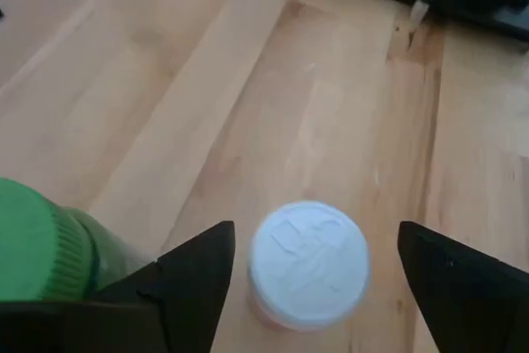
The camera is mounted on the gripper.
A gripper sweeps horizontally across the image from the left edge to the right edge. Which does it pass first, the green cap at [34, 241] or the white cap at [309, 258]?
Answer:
the green cap
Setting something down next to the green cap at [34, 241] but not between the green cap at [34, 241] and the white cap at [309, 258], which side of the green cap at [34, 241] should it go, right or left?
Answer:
left
